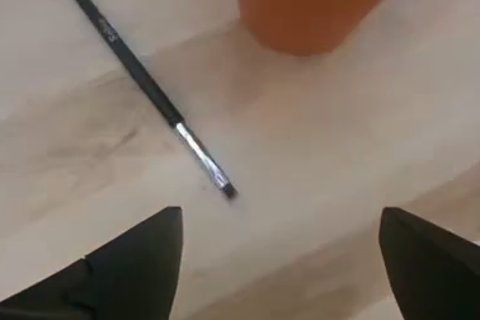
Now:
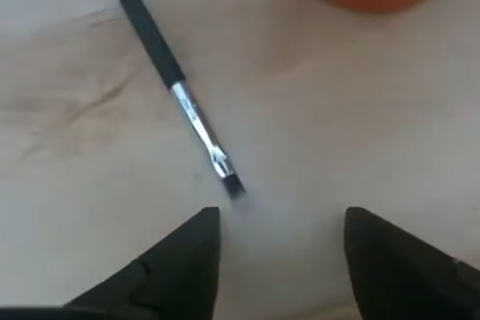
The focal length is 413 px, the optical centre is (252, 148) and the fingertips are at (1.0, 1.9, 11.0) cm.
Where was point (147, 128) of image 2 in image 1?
[161, 158]
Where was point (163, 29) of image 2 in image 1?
[159, 82]
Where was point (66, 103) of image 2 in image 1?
[95, 147]
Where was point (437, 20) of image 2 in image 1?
[355, 55]
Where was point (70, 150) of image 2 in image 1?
[106, 181]
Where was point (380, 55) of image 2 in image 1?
[317, 86]
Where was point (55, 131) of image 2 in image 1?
[91, 169]
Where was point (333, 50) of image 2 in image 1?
[284, 86]
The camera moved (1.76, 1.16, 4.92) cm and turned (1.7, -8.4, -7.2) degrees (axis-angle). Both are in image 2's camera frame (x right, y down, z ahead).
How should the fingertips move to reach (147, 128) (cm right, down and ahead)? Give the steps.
Match in image 1: (161, 158)
Lens distortion: small
Corrected for the turn = (161, 158) rotated by (-1.7, 8.4, 7.2) degrees = (221, 162)
Parallax in x = 221 - 147 = 74 px
Pixels from centre = 221 - 252 = -31 px
Depth = (focal length * move right - pixels from centre * move ahead) / parallax = (413 * 1.76 - (-31) * 4.92) / 74 = (726.88 - (-152.52)) / 74 = 879.4 / 74 = 11.9 cm
Right of the camera = (x - centre x) * depth / focal length = (147 - 252) * 11.9 / 413 = -3.0 cm
Down from the camera = (y - centre y) * depth / focal length = (128 - 148) * 11.9 / 413 = -0.6 cm
Offset = (right, down, depth) - fingertips = (-3.0, -0.6, 11.9) - (1.0, 1.9, 11.0) = (-4.0, -2.5, 0.9) cm
Between the fingers? no
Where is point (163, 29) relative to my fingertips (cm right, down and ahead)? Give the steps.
Match in image 1: (159, 82)
Lens distortion: small
Corrected for the turn = (159, 82) rotated by (-1.7, 8.4, 7.2) degrees = (229, 89)
Parallax in x = 229 - 163 = 66 px
Pixels from centre = 229 - 252 = -23 px
Depth = (focal length * move right - pixels from centre * move ahead) / parallax = (413 * 1.76 - (-23) * 4.92) / 66 = (726.88 - (-113.16)) / 66 = 840.04 / 66 = 12.7 cm
Right of the camera = (x - centre x) * depth / focal length = (163 - 252) * 12.7 / 413 = -2.7 cm
Down from the camera = (y - centre y) * depth / focal length = (29 - 148) * 12.7 / 413 = -3.7 cm
Offset = (right, down, depth) - fingertips = (-2.7, -3.7, 12.7) - (1.0, 1.9, 11.0) = (-3.7, -5.6, 1.7) cm
Between the fingers? no
